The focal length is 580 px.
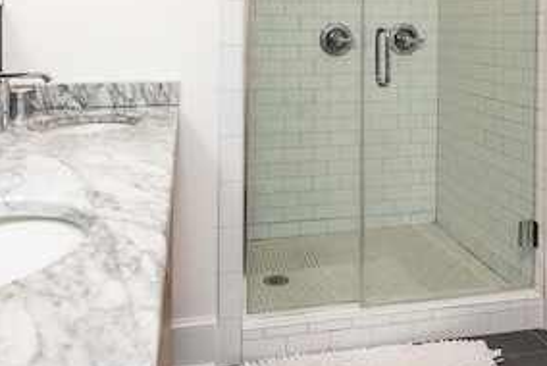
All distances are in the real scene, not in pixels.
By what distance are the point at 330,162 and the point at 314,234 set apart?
326 mm

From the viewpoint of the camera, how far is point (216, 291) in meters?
2.06

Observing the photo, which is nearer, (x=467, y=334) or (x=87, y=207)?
(x=87, y=207)

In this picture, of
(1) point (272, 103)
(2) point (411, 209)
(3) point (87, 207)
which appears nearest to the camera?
(3) point (87, 207)

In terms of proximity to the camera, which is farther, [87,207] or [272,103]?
[272,103]

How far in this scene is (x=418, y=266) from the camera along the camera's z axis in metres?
2.55

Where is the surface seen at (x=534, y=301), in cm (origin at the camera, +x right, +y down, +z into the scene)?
(100, 45, 222)

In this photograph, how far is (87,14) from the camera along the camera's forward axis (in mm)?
1882

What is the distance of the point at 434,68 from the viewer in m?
2.81

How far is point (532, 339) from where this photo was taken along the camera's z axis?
2.16 metres

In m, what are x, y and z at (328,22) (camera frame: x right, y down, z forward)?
(0.24, -0.71, 2.47)

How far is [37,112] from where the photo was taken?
1881 millimetres

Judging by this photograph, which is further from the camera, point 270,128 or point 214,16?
point 270,128

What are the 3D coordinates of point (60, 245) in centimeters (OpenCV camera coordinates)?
(-31, 9, 94)

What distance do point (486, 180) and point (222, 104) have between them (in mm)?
1318

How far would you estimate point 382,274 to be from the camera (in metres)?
2.47

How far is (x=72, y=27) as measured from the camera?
6.20 feet

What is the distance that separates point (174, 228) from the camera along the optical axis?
200 centimetres

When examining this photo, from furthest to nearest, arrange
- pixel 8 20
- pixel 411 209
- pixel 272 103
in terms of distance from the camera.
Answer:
1. pixel 411 209
2. pixel 272 103
3. pixel 8 20

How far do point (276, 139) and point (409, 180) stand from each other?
2.59 feet

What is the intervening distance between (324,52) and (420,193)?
2.95 ft

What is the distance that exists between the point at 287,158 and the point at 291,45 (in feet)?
1.63

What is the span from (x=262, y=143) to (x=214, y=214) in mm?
532
